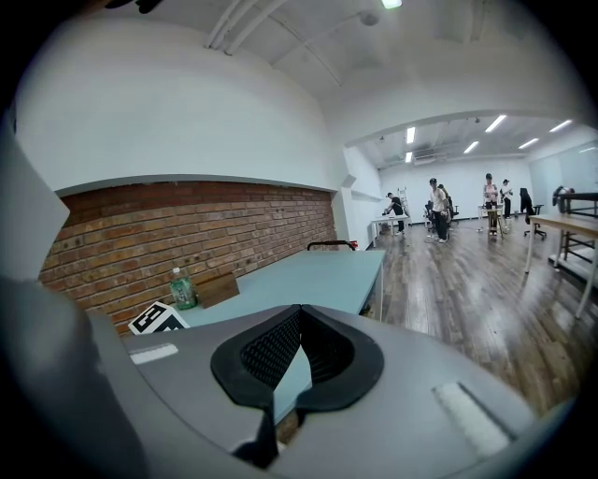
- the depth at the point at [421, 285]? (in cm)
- 142.9 centimetres
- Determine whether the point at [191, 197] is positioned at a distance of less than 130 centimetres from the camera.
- yes
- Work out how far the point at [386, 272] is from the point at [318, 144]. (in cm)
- 217.8 centimetres
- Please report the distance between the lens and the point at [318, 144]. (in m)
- 1.668 metres
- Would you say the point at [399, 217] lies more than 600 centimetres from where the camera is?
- no
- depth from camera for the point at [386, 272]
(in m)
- 2.048 metres
